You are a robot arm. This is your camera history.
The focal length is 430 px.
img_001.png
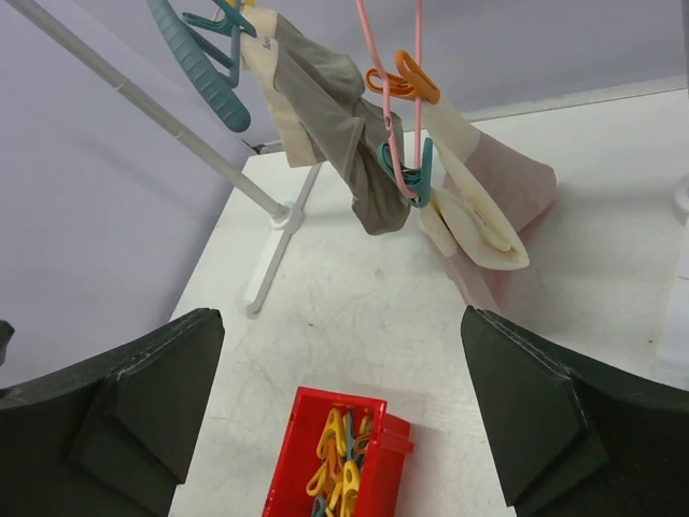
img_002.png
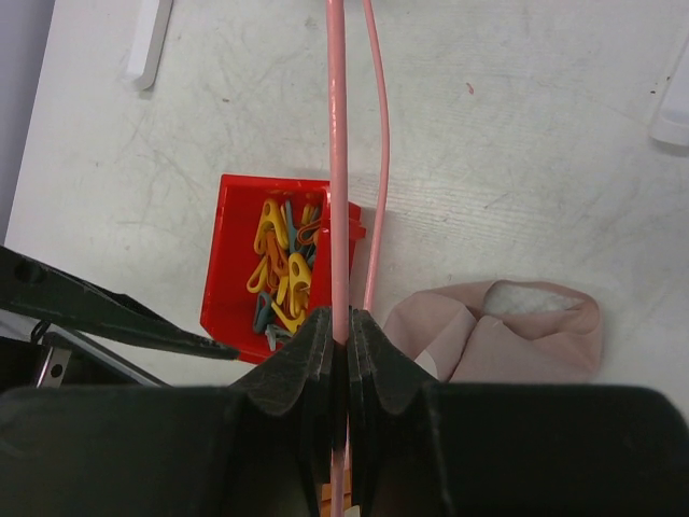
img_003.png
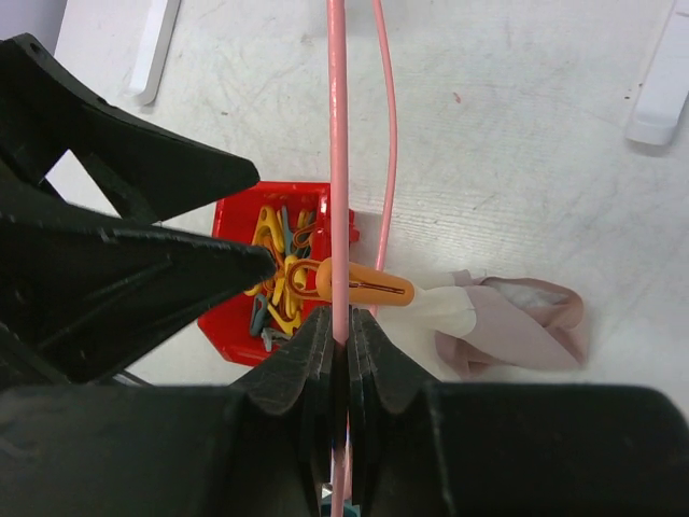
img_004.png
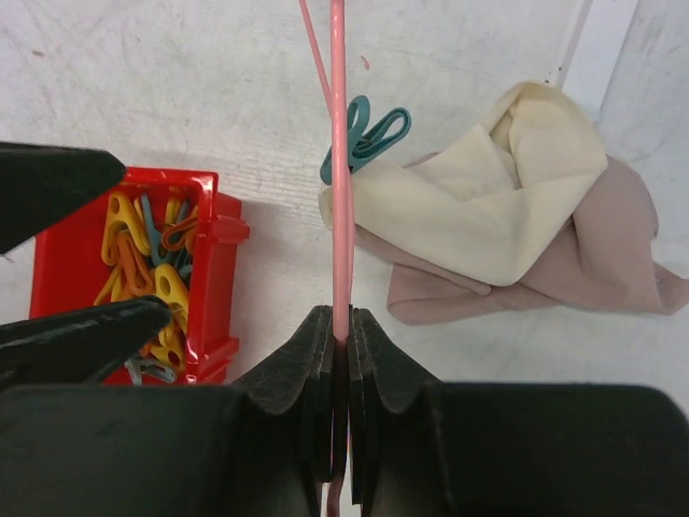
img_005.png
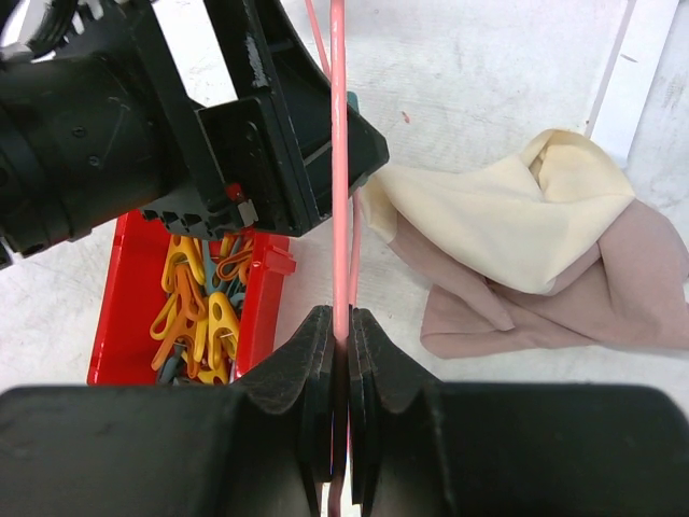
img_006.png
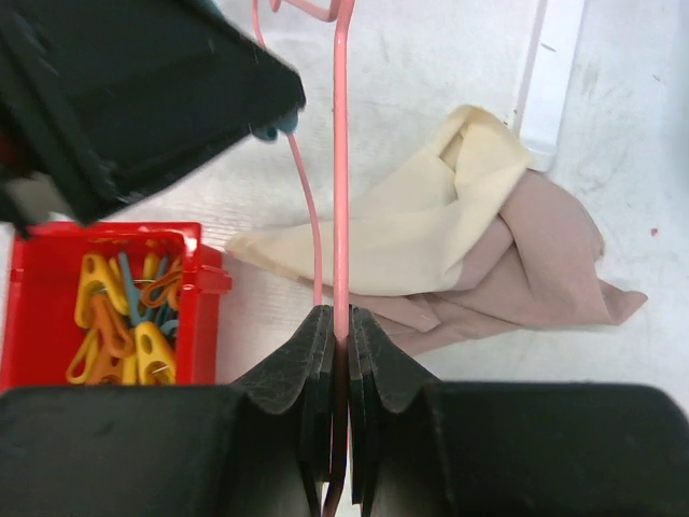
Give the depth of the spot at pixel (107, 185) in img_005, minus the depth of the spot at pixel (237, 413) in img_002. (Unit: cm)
10.5

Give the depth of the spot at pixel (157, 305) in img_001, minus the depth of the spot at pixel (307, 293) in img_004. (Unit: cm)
54.5

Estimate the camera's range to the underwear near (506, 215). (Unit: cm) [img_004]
28.6

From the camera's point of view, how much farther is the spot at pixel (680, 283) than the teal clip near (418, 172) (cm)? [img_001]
9.1

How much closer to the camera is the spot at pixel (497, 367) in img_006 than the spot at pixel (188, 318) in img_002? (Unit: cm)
18.3

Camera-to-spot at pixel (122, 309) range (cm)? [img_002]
16.3

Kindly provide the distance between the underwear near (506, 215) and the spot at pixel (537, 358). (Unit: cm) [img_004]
11.3

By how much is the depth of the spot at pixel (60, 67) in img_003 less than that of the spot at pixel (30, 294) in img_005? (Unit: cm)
21.7

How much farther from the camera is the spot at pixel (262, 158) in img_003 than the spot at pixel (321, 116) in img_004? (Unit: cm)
15.3

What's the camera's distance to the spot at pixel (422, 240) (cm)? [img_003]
39.5

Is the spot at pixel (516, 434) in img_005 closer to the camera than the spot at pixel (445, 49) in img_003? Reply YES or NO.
YES.

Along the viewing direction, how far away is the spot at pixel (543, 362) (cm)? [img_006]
31.7

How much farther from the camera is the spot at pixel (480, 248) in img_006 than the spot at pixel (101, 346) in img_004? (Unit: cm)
17.1

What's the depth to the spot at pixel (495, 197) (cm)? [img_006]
28.1

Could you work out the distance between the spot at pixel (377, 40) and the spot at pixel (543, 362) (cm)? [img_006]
28.9

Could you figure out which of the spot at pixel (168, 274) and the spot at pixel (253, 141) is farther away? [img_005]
spot at pixel (168, 274)

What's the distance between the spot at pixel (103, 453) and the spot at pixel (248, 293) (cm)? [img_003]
40.7

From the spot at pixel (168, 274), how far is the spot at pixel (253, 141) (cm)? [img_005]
23.8

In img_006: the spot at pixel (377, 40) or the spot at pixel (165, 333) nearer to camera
spot at pixel (165, 333)

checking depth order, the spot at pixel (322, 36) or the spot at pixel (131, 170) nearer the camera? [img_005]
spot at pixel (131, 170)

